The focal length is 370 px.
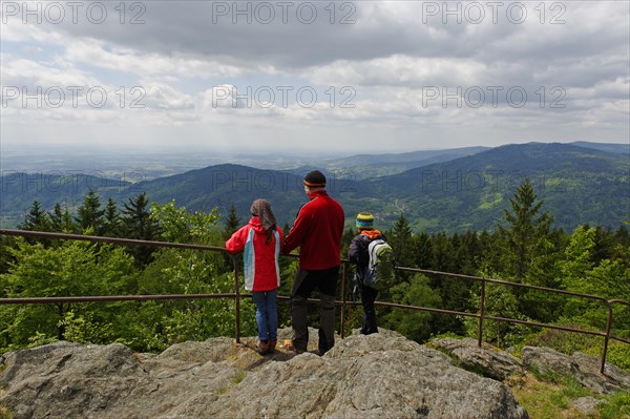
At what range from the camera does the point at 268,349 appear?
5496 mm

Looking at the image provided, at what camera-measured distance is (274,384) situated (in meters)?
3.74

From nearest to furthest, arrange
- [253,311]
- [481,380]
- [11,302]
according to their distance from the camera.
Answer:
[481,380]
[11,302]
[253,311]

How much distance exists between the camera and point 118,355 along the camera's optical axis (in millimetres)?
4770

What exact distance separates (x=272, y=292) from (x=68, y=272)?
17.5 m

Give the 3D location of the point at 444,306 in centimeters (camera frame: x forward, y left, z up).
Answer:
(5178, -1803, -1343)

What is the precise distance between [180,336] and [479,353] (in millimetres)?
17121

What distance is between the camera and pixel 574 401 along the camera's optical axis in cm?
525

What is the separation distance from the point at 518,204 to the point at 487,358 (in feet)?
109

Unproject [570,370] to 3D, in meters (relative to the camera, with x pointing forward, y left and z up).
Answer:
(6.33, -4.35, -2.73)

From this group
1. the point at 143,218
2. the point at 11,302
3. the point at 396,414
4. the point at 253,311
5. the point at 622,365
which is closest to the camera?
the point at 396,414

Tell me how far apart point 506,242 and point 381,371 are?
35.3 metres

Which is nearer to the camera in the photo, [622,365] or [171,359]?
[171,359]

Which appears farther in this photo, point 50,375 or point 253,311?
point 253,311

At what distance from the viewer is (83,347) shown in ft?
16.6

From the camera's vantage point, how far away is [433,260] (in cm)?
5706

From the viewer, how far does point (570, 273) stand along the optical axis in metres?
32.5

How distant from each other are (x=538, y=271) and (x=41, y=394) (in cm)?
3518

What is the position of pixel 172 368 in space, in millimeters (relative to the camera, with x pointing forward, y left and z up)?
(4945, 1890, -2106)

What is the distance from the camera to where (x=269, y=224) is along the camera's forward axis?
5.08 m

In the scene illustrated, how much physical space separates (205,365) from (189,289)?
656 inches

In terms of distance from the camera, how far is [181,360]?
536 cm

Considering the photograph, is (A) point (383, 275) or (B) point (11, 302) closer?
(B) point (11, 302)
